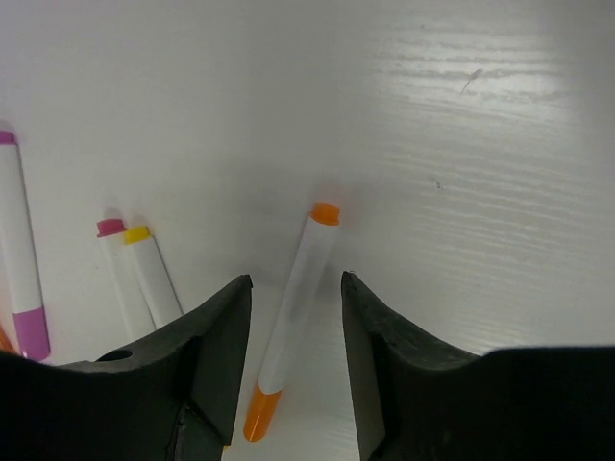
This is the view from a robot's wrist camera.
the orange-capped pen at (293, 311) depth from viewpoint - 6.9 inches
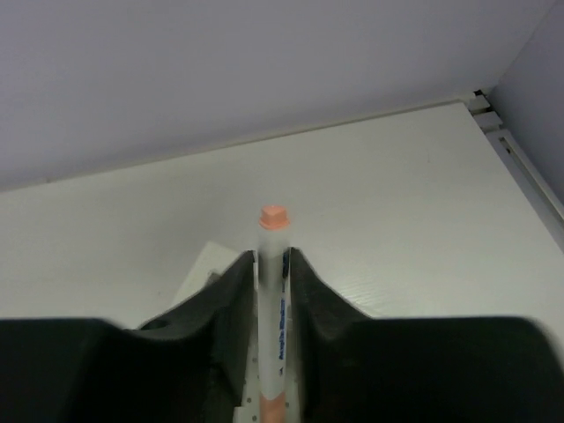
the orange-capped pen at (274, 300) depth from viewpoint - 6.0 inches
